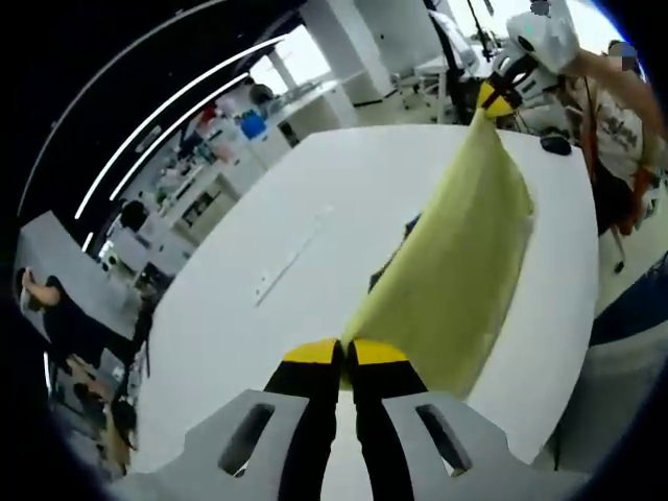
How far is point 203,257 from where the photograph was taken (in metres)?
0.754

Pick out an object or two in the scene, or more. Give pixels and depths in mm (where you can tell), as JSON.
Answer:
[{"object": "yellow-green garment", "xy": [459, 261]}, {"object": "white table", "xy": [344, 177], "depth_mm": 604}]

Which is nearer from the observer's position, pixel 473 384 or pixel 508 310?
pixel 473 384

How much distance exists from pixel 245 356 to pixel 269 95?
4.155 meters

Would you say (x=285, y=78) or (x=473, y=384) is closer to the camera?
(x=473, y=384)

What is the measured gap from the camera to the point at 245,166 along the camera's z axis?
79.91 inches

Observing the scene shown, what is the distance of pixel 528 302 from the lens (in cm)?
21.6

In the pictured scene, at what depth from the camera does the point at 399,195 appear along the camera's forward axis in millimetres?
463

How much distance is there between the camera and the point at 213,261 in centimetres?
67.8

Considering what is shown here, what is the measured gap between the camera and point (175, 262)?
1.773 m

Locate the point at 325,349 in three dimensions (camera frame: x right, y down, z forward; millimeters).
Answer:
(-9, 50, 99)

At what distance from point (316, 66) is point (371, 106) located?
1.683 metres

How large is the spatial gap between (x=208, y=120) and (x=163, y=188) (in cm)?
199.3

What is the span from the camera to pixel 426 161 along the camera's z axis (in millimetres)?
496

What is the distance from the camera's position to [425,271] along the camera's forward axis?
0.135 metres

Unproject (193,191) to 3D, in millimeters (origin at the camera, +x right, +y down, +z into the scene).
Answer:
(-1647, -605, 1985)

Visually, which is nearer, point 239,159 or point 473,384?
point 473,384

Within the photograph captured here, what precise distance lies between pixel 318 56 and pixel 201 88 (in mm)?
2949
